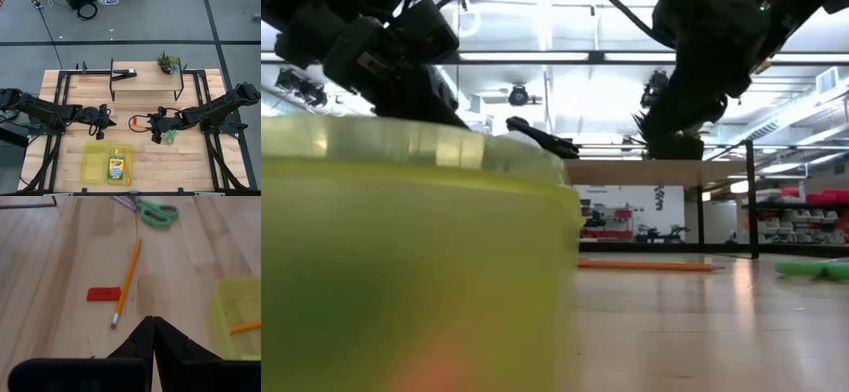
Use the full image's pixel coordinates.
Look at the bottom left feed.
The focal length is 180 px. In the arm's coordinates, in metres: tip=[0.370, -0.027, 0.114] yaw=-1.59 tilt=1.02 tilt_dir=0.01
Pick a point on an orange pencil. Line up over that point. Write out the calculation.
Orange pencil: pixel (128, 281)
Where the gripper would land: (153, 377)
Gap right in the image ≈ -0.035 m
Gap up in the image ≈ 0.141 m
Image right, in the arm's axes = (cos(yaw), sin(yaw)) = (cos(-1.59), sin(-1.59)) = (-0.019, -1.000)
Image up, in the arm's axes = (-sin(yaw), cos(yaw)) = (1.000, -0.019)
Move = gap right · image right + gap up · image up = -0.035 · (-0.019, -1.000) + 0.141 · (1.000, -0.019) = (0.142, 0.032) m
New position = tip + move = (0.370, -0.027) + (0.142, 0.032) = (0.512, 0.005) m
Distance to move = √(0.142² + 0.032²) = 0.146 m
Lined up already (within 0.02 m)? 0.146 ≥ 0.02, so no
